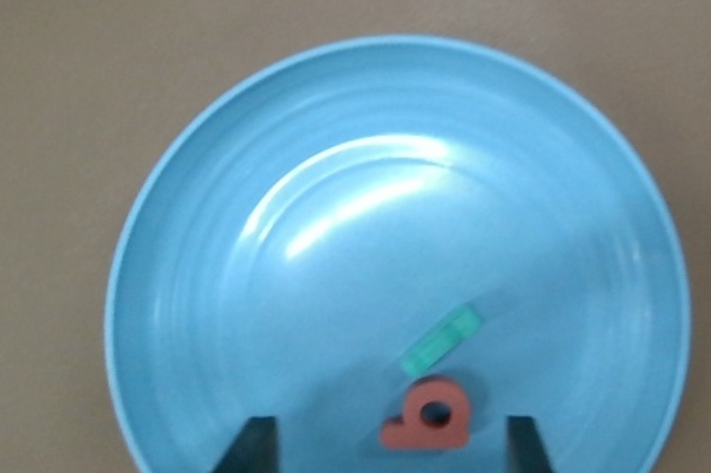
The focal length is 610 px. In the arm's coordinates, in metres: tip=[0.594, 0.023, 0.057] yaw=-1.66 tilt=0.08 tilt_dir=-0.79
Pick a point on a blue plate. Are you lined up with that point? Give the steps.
Blue plate: at (235, 221)
Going straight down, the gripper lands at: (392, 376)
Offset right in the picture ≈ -0.056 m
Offset up in the picture ≈ 0.059 m
Picture right, in the arm's axes = (cos(yaw), sin(yaw)) = (cos(-1.66), sin(-1.66)) = (-0.089, -0.996)
Picture up, in the arm's axes = (-sin(yaw), cos(yaw)) = (0.996, -0.089)
Move = offset right × picture right + offset up × picture up = -0.056 × (-0.089, -0.996) + 0.059 × (0.996, -0.089) = (0.064, 0.051) m
New position = tip + move = (0.594, 0.023) + (0.064, 0.051) = (0.658, 0.074) m
Distance to move = √(0.064² + 0.051²) = 0.082 m
Lined up (within 0.02 m)? 0.082 ≥ 0.02, so no
